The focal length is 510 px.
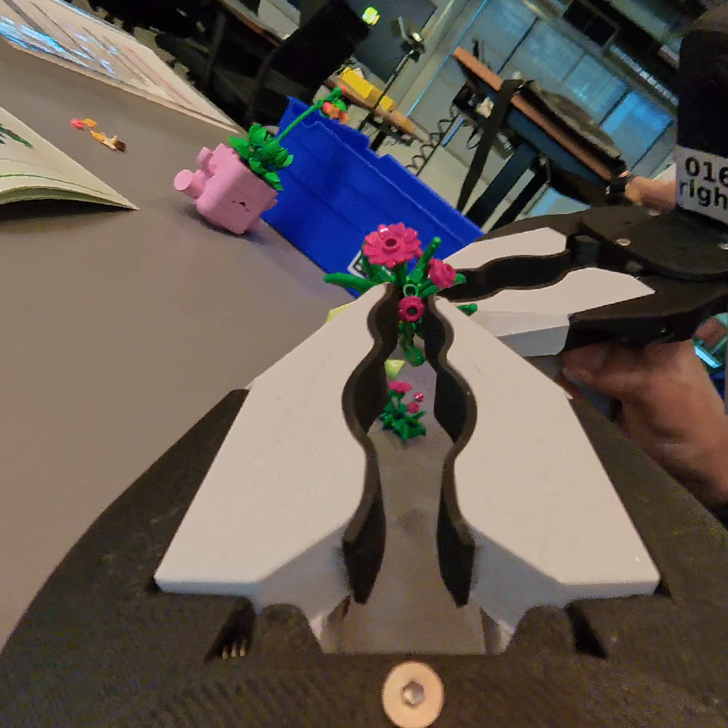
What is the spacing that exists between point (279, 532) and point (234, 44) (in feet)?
9.224

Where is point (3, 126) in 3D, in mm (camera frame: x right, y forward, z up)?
(-199, 310, 134)

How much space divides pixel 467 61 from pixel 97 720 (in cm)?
184.3

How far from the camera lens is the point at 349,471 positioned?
0.265 feet

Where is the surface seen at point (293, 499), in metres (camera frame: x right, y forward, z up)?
(-0.009, 0.077, -0.020)

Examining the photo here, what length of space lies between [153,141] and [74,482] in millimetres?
382

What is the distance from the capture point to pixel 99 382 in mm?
219

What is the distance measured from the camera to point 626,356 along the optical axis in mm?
206

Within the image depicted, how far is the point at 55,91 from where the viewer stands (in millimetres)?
422

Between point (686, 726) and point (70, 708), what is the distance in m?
0.061

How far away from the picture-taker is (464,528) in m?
0.071

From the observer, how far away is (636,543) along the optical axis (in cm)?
6.6

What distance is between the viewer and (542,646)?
5.6 cm

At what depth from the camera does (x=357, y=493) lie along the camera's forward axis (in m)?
0.077

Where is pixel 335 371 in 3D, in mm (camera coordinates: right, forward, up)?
(-4, 102, -1)

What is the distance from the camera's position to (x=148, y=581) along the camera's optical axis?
6.9 centimetres
